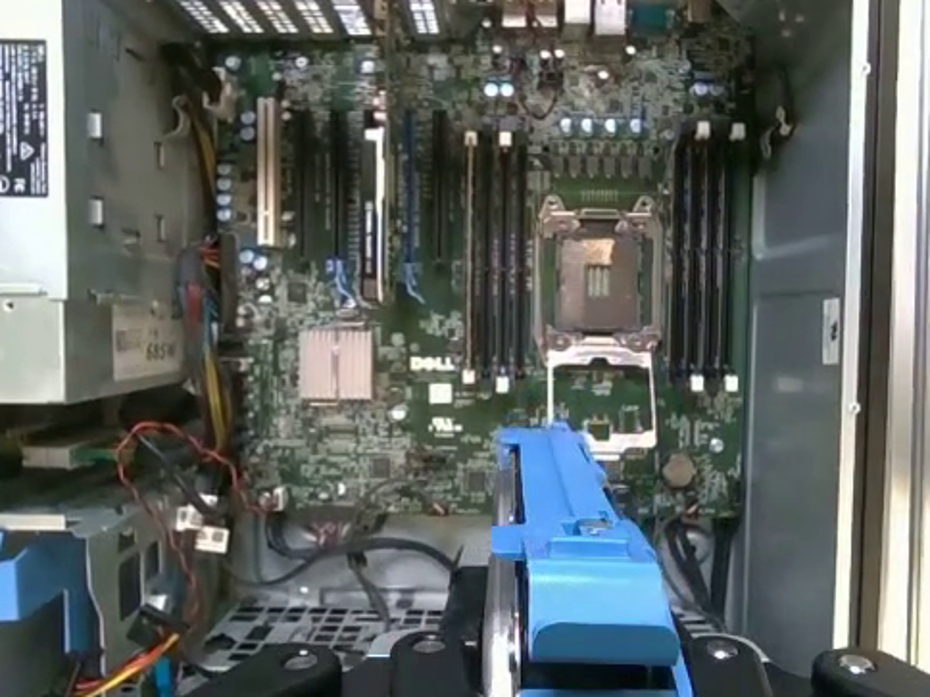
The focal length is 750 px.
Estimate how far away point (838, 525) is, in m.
0.318
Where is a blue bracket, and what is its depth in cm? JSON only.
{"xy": [6, 588], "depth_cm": 33.0}
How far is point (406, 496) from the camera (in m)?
0.467
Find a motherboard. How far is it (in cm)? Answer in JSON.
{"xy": [485, 233], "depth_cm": 45.3}
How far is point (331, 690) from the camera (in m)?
0.097
